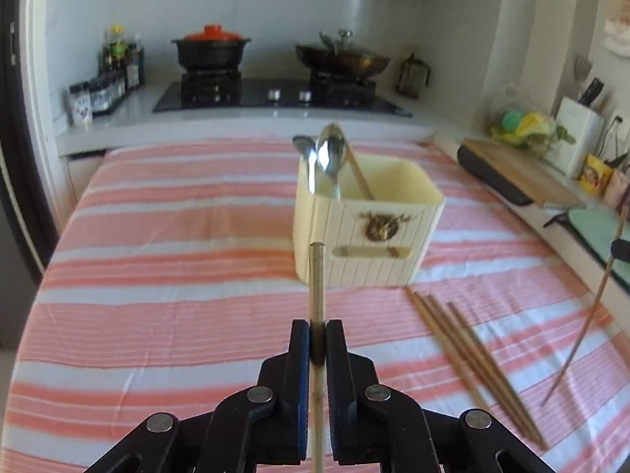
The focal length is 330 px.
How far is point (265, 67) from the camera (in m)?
1.150
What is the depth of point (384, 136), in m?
0.837
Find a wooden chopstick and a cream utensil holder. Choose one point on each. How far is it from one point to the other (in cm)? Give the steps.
Wooden chopstick: pixel (574, 350), depth ≈ 32.8 cm
Cream utensil holder: pixel (376, 242), depth ≈ 35.7 cm
Difference in the image plane ≈ 33.2 cm
Depth difference = 35.7 − 32.8 = 2.9 cm
Distance = √(difference in the image plane² + depth difference²) = √(33.2² + 2.9²) = 33.3 cm
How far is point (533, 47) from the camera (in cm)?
79.9
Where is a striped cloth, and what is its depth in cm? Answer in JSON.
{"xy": [169, 291], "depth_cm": 35.3}
